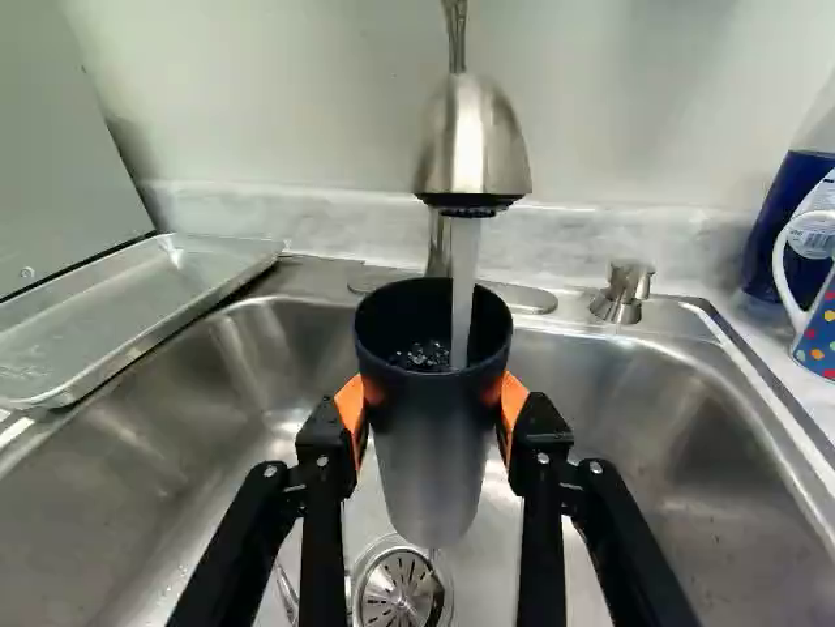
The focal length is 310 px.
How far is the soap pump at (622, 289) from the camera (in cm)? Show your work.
Real span: about 6.8 cm
Opposite edges: (611, 322), (634, 259)
Span in pixels = sqrt((634 - 611)^2 + (322 - 259)^2) = 67 px
Depth = focal length * real span / span in pixels = 310 * 6.8 / 67 = 31.5 cm
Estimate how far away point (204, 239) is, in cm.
49.7
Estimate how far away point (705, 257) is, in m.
0.376
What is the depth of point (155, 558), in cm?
31.5
